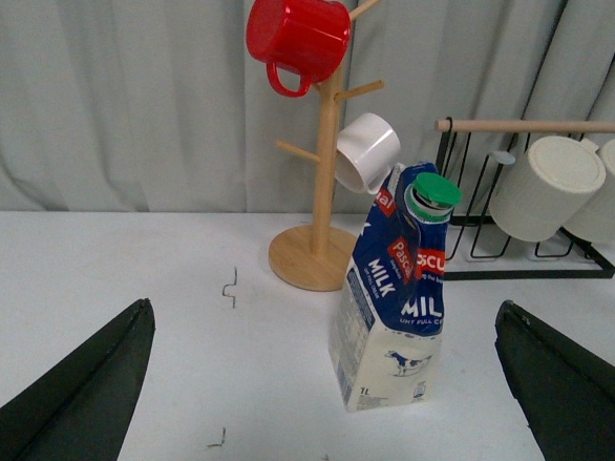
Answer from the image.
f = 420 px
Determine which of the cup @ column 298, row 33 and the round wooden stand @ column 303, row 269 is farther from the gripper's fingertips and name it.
The round wooden stand

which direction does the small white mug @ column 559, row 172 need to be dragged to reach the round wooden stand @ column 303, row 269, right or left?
Left

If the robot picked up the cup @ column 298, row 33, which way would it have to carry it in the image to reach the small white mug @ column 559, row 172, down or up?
Down

